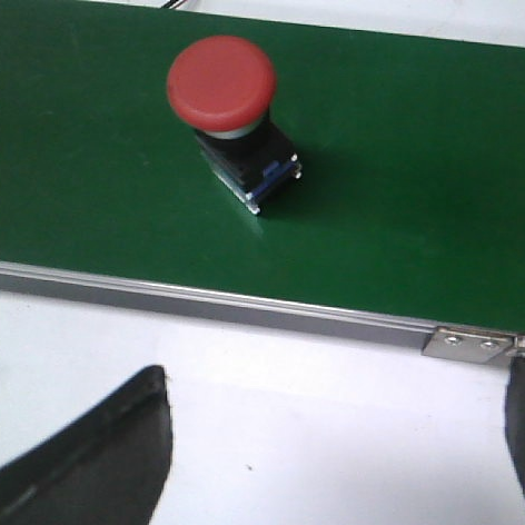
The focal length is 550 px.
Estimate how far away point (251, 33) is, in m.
0.288
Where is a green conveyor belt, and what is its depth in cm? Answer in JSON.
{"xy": [486, 186], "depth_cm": 25.9}
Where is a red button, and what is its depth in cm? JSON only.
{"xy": [221, 78], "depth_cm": 18.8}
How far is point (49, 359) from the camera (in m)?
0.311
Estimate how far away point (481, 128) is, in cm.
26.8
